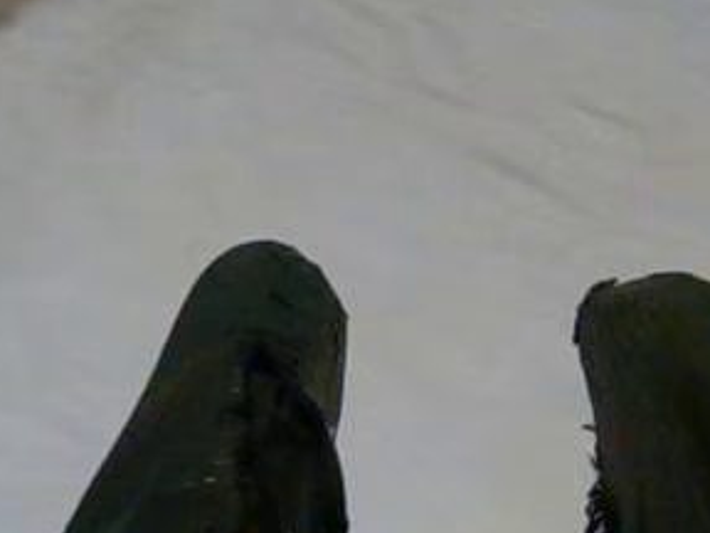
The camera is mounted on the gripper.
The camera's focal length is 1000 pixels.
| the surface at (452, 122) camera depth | 0.70 m |
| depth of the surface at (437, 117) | 0.71 m |
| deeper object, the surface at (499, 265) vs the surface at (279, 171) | the surface at (279, 171) |
